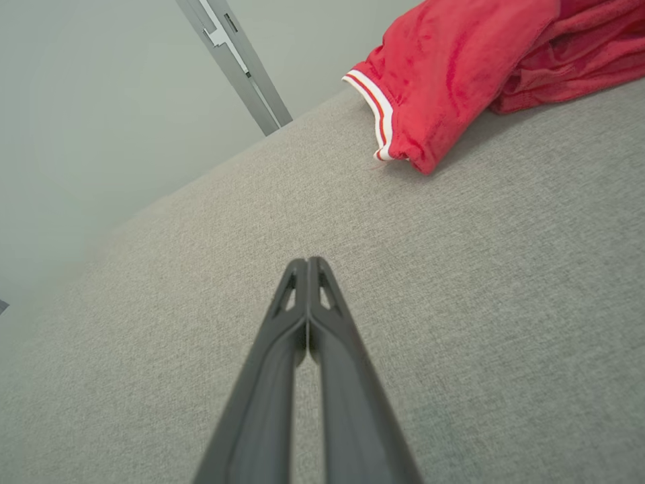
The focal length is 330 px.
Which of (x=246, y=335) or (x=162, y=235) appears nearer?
(x=246, y=335)

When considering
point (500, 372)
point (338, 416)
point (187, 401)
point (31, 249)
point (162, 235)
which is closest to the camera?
point (338, 416)

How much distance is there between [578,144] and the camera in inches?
7.94

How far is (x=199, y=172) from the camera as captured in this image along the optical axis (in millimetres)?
784

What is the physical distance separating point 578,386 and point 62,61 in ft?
2.85

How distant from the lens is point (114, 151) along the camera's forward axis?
717 millimetres

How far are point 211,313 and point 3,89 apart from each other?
76.2 centimetres

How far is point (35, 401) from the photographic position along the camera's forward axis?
275 millimetres

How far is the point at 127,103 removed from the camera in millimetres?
663

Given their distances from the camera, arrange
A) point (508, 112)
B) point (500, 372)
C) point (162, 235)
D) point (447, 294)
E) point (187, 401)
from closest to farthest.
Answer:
point (500, 372) → point (447, 294) → point (187, 401) → point (508, 112) → point (162, 235)

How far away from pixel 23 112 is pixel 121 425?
2.490 feet

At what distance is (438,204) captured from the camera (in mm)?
216

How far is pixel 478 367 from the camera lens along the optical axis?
0.505 feet

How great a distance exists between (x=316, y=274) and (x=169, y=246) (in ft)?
0.97

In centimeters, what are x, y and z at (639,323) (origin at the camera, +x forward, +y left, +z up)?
(13.9, -12.8, -3.3)

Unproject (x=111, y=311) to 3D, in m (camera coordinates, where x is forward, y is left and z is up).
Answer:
(0.310, 0.209, -0.069)

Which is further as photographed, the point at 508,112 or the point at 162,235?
the point at 162,235

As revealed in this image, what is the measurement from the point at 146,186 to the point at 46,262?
402mm

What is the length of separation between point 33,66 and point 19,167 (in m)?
0.24

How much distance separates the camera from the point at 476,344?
0.523ft

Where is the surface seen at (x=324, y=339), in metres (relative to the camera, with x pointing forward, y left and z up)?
(0.076, 0.000, -0.022)

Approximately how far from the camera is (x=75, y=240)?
0.83m

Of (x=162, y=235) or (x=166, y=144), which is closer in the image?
(x=162, y=235)
